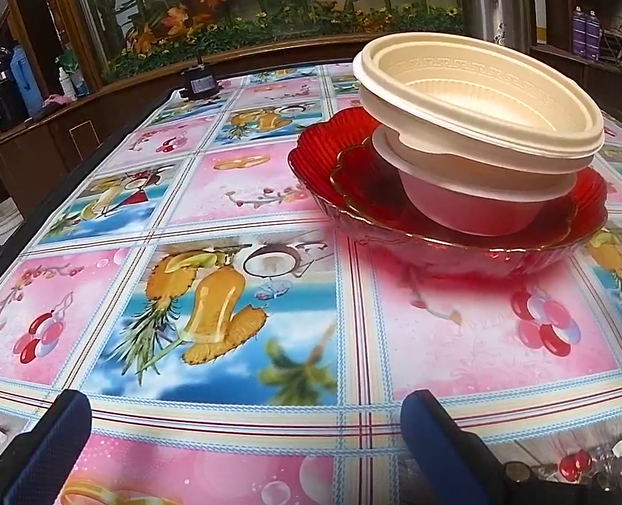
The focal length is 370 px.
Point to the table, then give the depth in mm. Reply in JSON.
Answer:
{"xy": [248, 264], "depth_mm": 217}

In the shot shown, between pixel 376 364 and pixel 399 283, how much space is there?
53 millimetres

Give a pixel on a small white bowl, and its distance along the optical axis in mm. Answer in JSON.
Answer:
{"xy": [470, 209], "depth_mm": 182}

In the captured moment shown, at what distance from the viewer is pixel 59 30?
1.122 meters

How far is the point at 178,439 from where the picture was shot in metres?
0.127

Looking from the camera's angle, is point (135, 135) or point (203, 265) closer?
point (203, 265)

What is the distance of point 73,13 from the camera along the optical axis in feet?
3.333

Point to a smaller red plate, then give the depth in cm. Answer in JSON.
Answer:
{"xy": [358, 176], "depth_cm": 23.4}

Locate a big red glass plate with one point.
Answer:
[542,248]

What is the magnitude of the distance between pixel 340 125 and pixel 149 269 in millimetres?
163

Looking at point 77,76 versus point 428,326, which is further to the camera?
point 77,76

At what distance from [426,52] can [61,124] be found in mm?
1501

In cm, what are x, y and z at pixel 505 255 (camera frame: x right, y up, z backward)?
(8.3, 0.1, -14.2)

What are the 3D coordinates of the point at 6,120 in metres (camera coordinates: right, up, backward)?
(-1.326, 0.650, -1.168)

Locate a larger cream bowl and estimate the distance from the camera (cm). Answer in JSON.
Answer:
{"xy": [476, 101], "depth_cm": 23.2}

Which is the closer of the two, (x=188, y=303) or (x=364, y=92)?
(x=364, y=92)

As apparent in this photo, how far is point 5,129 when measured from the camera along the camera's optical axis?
1.185 metres

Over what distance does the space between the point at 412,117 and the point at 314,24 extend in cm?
134.6

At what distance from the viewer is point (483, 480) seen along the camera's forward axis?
0.212 feet

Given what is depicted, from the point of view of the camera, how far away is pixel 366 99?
0.544 feet

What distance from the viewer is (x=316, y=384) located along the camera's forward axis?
147 mm

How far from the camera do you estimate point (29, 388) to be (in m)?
0.146
